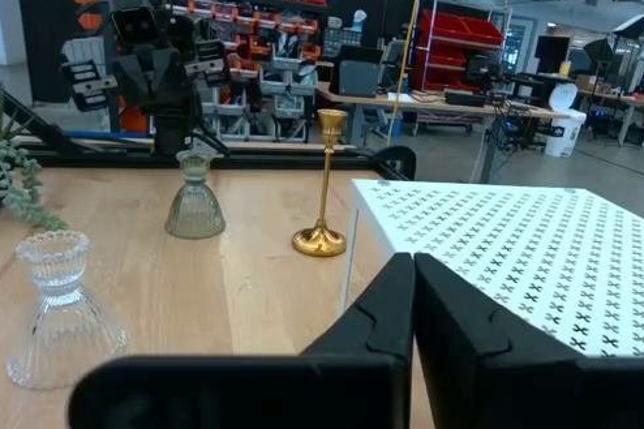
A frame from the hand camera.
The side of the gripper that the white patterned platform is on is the right.
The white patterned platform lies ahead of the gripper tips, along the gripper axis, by 8.9 cm.
